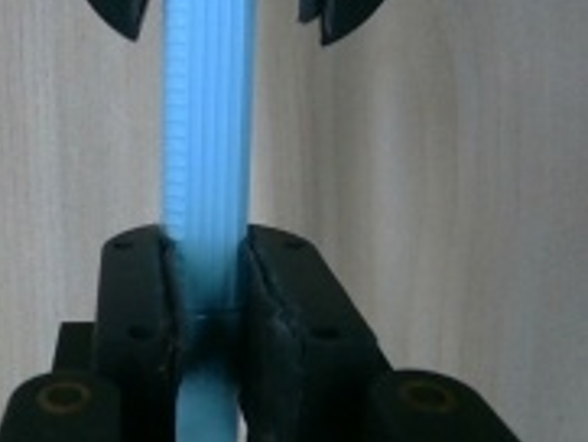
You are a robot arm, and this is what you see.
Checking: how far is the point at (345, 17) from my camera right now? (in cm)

9.8

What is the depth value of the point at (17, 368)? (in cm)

16.2

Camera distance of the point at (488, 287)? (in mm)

165

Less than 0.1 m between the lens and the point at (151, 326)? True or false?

True

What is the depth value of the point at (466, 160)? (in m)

0.164

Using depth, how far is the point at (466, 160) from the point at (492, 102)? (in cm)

1.4

